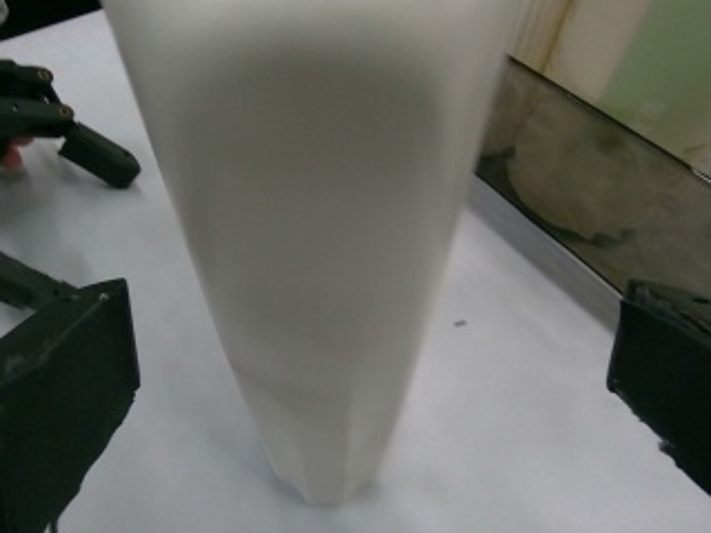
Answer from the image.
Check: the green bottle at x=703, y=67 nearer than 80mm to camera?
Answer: Nope.
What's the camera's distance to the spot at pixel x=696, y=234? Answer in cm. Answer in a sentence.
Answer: Along the camera's viewing axis, the spot at pixel x=696, y=234 is 19.4cm out.
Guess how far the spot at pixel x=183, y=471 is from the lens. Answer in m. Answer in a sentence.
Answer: In this image, the depth of the spot at pixel x=183, y=471 is roughly 0.190m.
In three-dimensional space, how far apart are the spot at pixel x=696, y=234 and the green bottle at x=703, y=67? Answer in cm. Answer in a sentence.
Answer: The spot at pixel x=696, y=234 and the green bottle at x=703, y=67 are 6.1cm apart.
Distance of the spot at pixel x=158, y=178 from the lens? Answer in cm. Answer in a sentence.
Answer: Measured from the camera, the spot at pixel x=158, y=178 is 27.9cm away.
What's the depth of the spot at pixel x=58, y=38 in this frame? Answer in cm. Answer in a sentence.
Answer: The spot at pixel x=58, y=38 sits 36.1cm from the camera.
